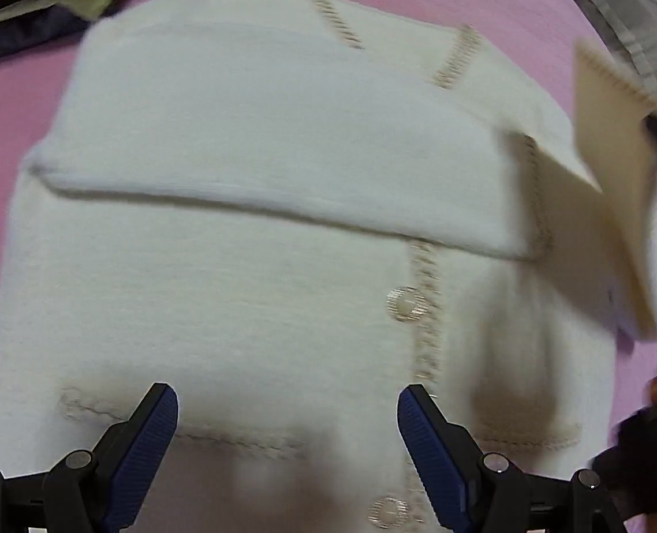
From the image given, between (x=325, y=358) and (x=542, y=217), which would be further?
(x=542, y=217)

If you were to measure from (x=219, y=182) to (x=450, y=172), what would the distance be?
174 mm

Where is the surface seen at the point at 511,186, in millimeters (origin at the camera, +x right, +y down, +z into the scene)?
(165, -73, 284)

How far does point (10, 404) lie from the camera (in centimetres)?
15.0

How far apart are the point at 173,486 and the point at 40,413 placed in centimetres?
10.1

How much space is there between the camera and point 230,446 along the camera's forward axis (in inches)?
7.01

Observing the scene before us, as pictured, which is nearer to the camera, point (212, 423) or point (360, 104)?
point (212, 423)

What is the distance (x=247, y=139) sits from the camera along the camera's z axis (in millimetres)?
231

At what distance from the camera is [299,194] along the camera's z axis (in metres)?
0.23

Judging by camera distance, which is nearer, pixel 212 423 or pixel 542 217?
pixel 212 423

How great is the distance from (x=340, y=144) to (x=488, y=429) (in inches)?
9.24

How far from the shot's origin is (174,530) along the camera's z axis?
0.15 metres

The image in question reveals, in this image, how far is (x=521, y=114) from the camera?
0.33 m

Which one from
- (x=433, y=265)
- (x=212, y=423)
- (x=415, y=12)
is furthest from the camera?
(x=415, y=12)

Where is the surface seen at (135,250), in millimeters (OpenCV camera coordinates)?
(-120, -12, 199)

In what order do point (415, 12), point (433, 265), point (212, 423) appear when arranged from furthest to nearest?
point (415, 12)
point (433, 265)
point (212, 423)

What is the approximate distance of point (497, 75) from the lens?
0.34m

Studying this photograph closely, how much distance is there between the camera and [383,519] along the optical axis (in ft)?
0.61

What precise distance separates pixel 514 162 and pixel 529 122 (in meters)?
0.08

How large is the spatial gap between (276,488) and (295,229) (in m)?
0.16

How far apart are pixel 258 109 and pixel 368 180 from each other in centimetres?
9.5

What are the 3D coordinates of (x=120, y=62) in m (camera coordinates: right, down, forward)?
(-0.167, -0.179, 0.227)

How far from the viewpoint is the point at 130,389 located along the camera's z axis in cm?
17.8
